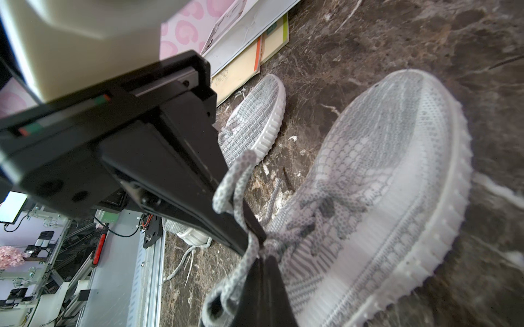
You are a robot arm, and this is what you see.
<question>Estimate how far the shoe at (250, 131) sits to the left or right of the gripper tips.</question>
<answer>1.4 cm to the left</answer>
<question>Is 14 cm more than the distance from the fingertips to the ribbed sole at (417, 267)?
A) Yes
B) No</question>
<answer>A</answer>
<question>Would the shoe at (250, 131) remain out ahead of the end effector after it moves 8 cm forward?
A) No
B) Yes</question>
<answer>B</answer>
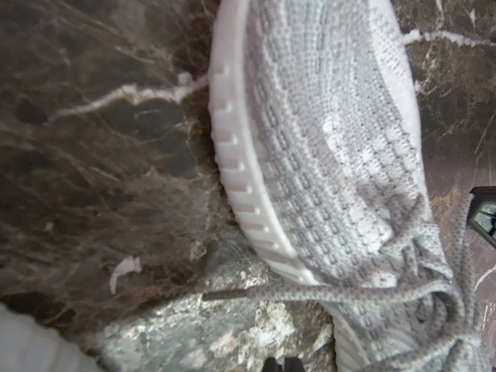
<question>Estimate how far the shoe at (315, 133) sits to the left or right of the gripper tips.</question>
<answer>1.0 cm to the right</answer>
